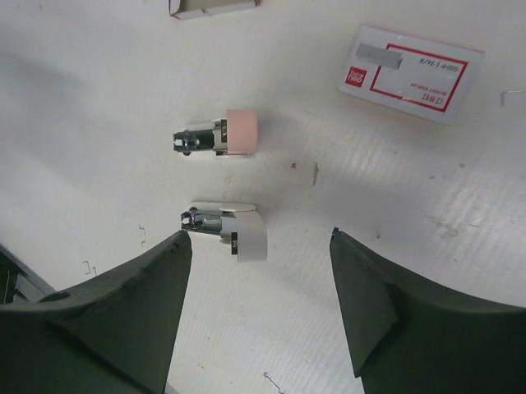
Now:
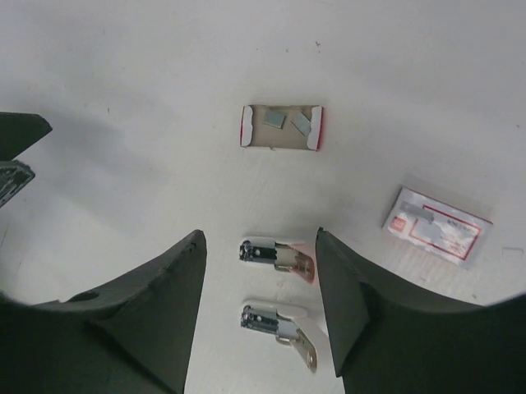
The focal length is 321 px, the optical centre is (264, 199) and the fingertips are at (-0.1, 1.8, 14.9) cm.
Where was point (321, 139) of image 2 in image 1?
out of view
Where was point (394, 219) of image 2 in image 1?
[351, 71]
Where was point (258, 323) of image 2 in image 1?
[204, 226]
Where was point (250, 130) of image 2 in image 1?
out of view
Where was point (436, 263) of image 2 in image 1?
[409, 126]
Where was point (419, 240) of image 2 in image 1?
[384, 95]
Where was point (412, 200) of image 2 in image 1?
[373, 40]
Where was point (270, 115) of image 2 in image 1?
out of view
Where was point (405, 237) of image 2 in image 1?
[366, 94]
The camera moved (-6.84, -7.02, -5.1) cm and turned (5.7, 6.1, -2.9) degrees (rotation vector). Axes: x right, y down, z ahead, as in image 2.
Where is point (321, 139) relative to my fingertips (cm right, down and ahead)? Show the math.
Match in image 1: out of view, so can't triangulate
Depth by eye ≈ 28.1 cm
Right of the camera = (x - centre x) * depth / focal length = (321 - 264) * 28.1 / 321 = 5.0 cm
Down from the camera = (y - centre y) * depth / focal length = (139 - 199) * 28.1 / 321 = -5.3 cm
Offset = (right, down, depth) - fingertips = (5.0, -5.3, 28.1) - (-0.1, 1.8, 14.9) = (5.1, -7.1, 13.2) cm
Between the fingers? no
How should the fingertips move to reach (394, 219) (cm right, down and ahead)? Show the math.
Match in image 1: (351, 71)
Lens distortion: small
Corrected for the turn = (351, 71) rotated by (-5.7, -6.1, 2.9) degrees = (318, 113)
Parallax in y = 113 - 219 = -106 px
Pixels from centre = 113 - 199 = -86 px
Depth = (focal length * move down - pixels from centre * move ahead) / parallax = (321 * (-7.02) - (-86) * (-5.1)) / (-106) = (-2253.42 - 438.6) / (-106) = -2692.02 / (-106) = 25.4 cm
Right of the camera = (x - centre x) * depth / focal length = (394 - 264) * 25.4 / 321 = 10.3 cm
Down from the camera = (y - centre y) * depth / focal length = (219 - 199) * 25.4 / 321 = 1.6 cm
Offset = (right, down, depth) - fingertips = (10.3, 1.6, 25.4) - (-0.1, 1.8, 14.9) = (10.4, -0.2, 10.5) cm
Between the fingers? no
